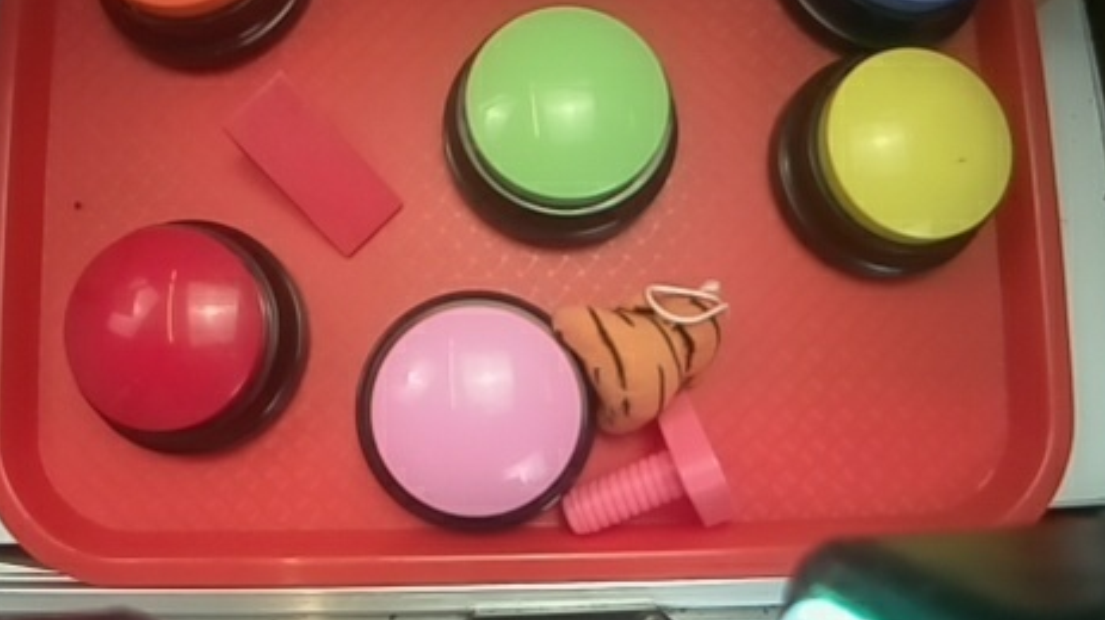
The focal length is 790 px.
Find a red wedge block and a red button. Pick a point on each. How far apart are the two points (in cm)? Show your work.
Red wedge block: at (311, 160), depth: about 28.5 cm
Red button: at (175, 327), depth: about 26.1 cm
Gap in the image plane: about 7.4 cm
Depth gap = 28.5 - 26.1 = 2.4 cm
Total distance = sqrt(gap in the image plane^2 + depth gap^2) = sqrt(7.4^2 + 2.4^2) = 7.8 cm
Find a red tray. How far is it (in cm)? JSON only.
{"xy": [924, 444], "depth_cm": 29.1}
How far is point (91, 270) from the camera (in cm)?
26.6
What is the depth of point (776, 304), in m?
0.295
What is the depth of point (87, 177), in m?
0.298
